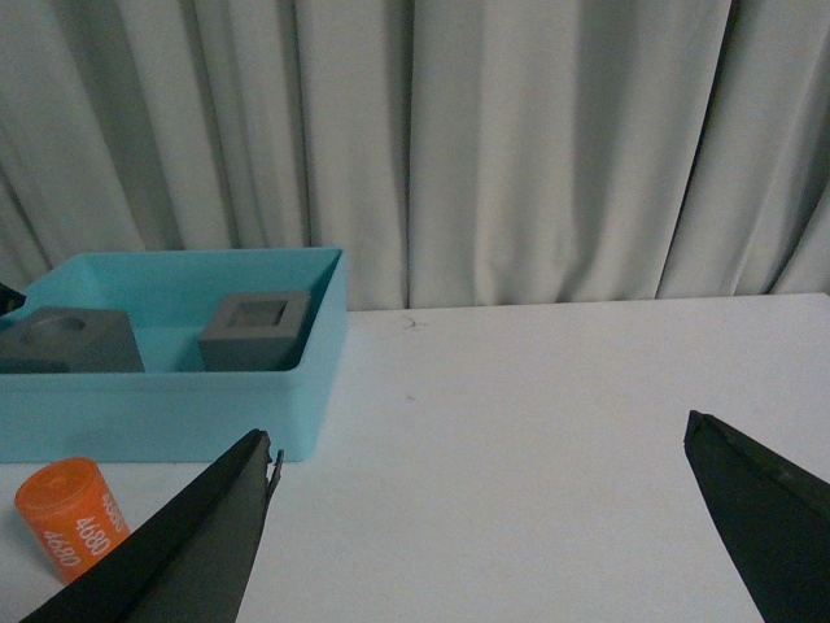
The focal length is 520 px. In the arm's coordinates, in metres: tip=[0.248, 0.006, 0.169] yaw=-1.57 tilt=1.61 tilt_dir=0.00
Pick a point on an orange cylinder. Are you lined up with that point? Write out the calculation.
Orange cylinder: at (71, 518)
Going straight down, the gripper lands: below the image
Error right in the image ≈ -0.229 m
Error up in the image ≈ 0.147 m
Image right, in the arm's axes = (cos(yaw), sin(yaw)) = (cos(-1.57), sin(-1.57)) = (0.001, -1.000)
Image up, in the arm's axes = (-sin(yaw), cos(yaw)) = (1.000, 0.001)
Move = error right * image right + error up * image up = -0.229 * (0.001, -1.000) + 0.147 * (1.000, 0.001) = (0.147, 0.229) m
Target = tip + move = (0.248, 0.006) + (0.147, 0.229) = (0.395, 0.235) m
Distance to move = sqrt(0.147^2 + 0.229^2) = 0.272 m
Lined up (within 0.02 m)? 0.272 >= 0.02, so no
